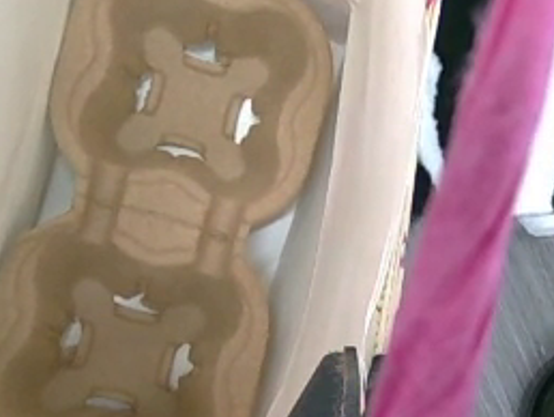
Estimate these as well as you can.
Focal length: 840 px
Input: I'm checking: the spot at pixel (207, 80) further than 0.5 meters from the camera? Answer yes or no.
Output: No.
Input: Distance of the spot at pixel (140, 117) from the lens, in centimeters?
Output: 33.6 centimeters.
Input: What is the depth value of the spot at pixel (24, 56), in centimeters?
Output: 30.8 centimeters.
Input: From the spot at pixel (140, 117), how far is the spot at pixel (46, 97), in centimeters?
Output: 3.5 centimeters.
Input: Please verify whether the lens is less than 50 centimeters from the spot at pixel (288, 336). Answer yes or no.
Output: Yes.
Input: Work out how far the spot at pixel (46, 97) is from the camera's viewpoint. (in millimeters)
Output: 334 millimeters.
